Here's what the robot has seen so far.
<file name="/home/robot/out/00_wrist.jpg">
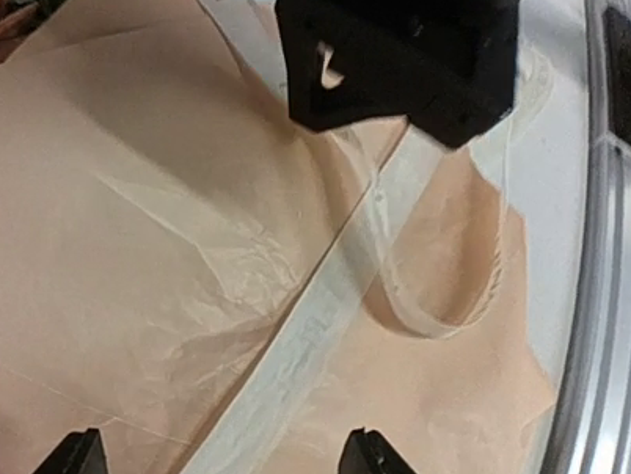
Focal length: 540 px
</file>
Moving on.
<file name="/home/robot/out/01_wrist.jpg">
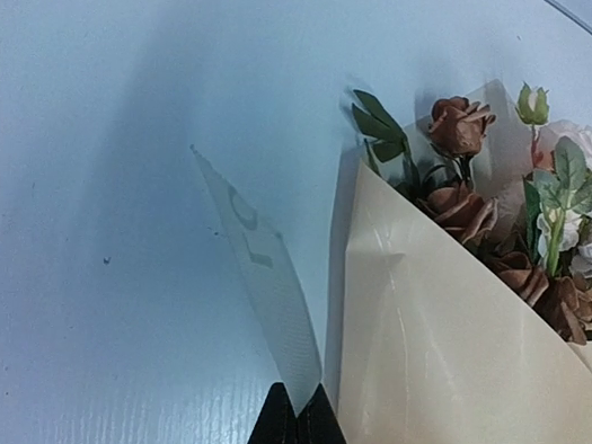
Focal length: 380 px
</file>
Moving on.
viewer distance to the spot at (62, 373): 0.171 m
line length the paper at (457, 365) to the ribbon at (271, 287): 0.111 m
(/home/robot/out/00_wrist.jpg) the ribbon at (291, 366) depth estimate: 0.199 m
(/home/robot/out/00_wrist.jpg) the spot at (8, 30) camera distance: 0.167 m
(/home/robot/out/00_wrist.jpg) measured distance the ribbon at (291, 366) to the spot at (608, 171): 0.304 m
